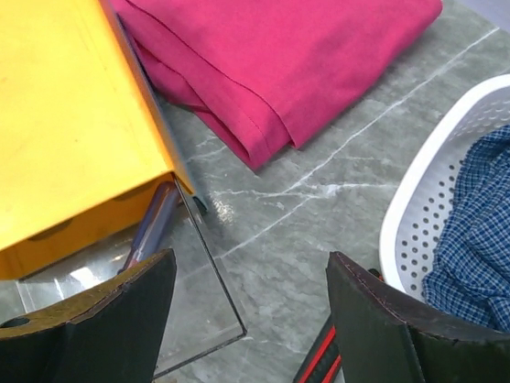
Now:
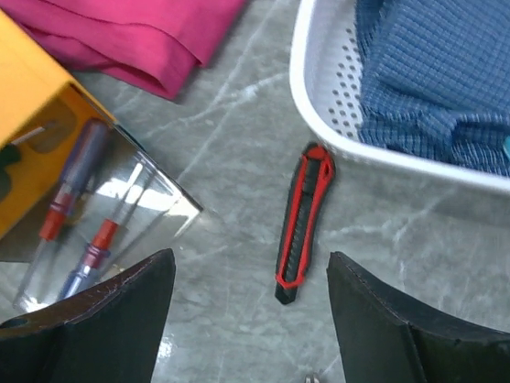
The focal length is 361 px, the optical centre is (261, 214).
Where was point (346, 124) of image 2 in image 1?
[414, 263]
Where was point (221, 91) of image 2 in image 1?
[303, 178]
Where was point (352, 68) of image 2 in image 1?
[441, 207]
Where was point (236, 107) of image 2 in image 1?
[312, 201]
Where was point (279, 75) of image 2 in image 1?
[366, 185]
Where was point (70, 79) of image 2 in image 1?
[172, 167]
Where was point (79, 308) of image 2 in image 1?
on the gripper
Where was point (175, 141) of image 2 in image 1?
[240, 211]
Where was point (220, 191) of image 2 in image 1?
[265, 279]
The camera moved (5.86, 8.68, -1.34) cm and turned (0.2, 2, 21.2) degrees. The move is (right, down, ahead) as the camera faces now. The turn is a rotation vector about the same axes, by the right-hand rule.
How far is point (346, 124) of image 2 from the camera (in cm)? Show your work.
In image 1: (414, 263)
Lens distortion: small
Without the rotation = (414, 263) rotated by (-0.2, -2, -21.2) degrees = (407, 208)
Disparity in y = 208 - 124 = 84 px
Pixels from centre = 208 - 214 = -6 px
Depth = (focal length * move down - pixels from centre * move ahead) / disparity = (361 * 8.68 - (-6) * (-1.34)) / 84 = (3133.48 - 8.04) / 84 = 3125.44 / 84 = 37.2 cm
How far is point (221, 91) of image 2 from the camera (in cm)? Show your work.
In image 1: (303, 178)
Lens distortion: small
Without the rotation = (303, 178) rotated by (-0.2, -2, -21.2) degrees = (275, 169)
Disparity in y = 169 - 91 = 78 px
Pixels from centre = 169 - 214 = -45 px
Depth = (focal length * move down - pixels from centre * move ahead) / disparity = (361 * 8.68 - (-45) * (-1.34)) / 78 = (3133.48 - 60.3) / 78 = 3073.18 / 78 = 39.4 cm
